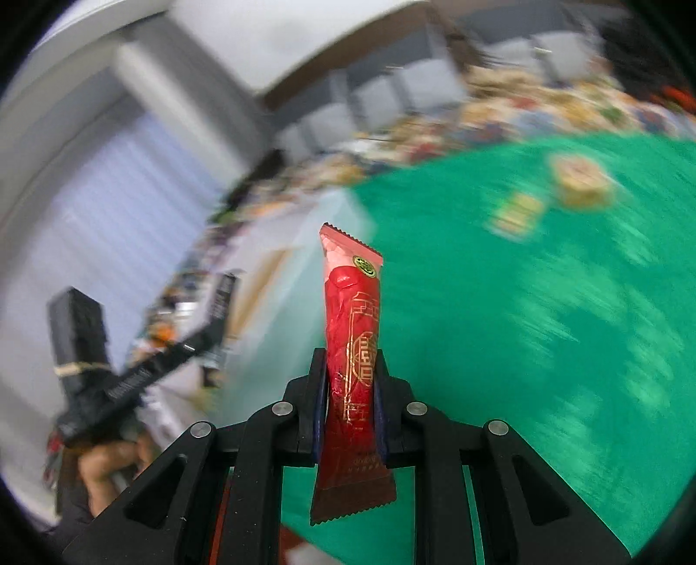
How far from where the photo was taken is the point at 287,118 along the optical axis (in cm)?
137.0

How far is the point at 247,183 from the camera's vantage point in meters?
1.571

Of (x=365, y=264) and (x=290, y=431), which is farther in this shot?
(x=365, y=264)

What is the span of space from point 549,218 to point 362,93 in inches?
46.60

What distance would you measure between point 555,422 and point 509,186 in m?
0.356

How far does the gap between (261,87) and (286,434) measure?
6.791 feet

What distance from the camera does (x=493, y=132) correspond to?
611 mm

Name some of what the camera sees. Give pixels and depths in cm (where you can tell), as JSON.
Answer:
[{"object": "small yellow-green packet", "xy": [518, 213], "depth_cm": 31.4}, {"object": "wrapped cake", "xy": [581, 181]}, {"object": "green patterned cloth", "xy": [522, 326], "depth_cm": 23.1}, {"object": "long red snack packet", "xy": [353, 330], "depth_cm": 11.3}]

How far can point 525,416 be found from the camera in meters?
0.178

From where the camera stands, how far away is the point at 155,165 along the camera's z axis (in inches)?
90.70

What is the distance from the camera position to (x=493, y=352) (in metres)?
0.235

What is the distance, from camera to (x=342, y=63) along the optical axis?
3.543 ft

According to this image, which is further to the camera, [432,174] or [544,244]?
[432,174]

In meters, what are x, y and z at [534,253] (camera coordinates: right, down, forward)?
(0.234, -0.043, 0.267)

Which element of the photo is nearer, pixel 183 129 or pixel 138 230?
pixel 183 129

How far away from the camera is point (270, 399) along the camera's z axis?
34.9 centimetres

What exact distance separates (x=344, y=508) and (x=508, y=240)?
1.129 ft

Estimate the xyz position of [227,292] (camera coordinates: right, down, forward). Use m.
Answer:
(-0.107, 0.004, 0.230)
